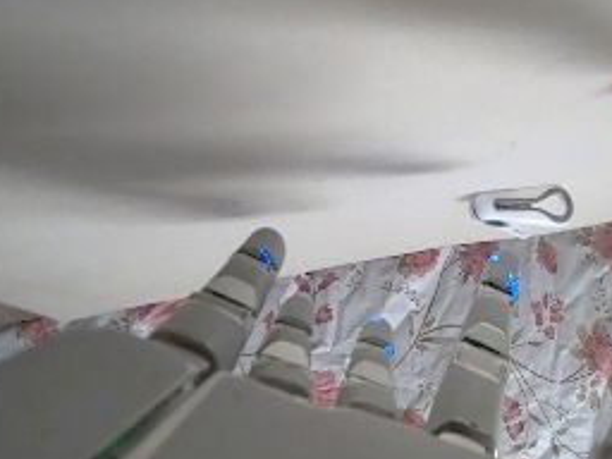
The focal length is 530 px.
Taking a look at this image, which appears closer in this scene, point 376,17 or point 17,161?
point 376,17

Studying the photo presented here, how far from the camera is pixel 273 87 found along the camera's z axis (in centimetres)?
13.8

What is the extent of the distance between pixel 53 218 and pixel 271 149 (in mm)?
87

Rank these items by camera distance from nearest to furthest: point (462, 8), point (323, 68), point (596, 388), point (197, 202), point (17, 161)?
point (462, 8) → point (323, 68) → point (17, 161) → point (197, 202) → point (596, 388)

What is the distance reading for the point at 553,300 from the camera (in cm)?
65.6

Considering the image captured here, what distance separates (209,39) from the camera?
4.60 inches

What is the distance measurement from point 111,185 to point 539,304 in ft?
1.958

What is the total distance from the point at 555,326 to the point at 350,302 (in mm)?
276

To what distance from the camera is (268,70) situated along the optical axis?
13.1cm

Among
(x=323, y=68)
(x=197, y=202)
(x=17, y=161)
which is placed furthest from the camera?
(x=197, y=202)

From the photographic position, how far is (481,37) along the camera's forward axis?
0.123 m

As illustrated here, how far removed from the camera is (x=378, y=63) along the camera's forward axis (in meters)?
0.132

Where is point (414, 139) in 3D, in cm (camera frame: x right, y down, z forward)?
(3.9, -2.9, 18.7)

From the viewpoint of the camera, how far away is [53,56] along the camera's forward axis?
119mm

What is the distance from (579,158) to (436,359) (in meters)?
0.428

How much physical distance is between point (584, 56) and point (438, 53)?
0.046 metres

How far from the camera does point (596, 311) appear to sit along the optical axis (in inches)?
25.72

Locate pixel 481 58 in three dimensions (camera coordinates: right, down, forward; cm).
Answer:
(4.5, -4.1, 13.4)

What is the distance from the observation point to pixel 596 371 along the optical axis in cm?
63.2

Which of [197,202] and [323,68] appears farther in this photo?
[197,202]

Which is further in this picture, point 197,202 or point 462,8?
point 197,202

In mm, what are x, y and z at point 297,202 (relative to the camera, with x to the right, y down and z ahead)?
(-1, -11, 246)
